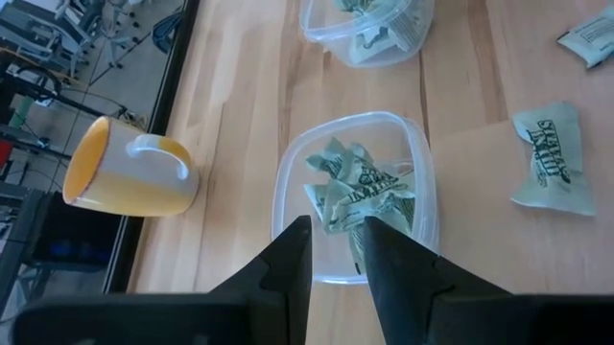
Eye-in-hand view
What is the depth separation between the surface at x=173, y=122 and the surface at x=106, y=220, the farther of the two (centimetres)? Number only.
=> 217.7
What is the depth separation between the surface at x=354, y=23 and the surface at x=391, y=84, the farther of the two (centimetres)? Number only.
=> 3.2
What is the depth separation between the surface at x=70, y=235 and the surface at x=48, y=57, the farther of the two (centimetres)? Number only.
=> 118.0
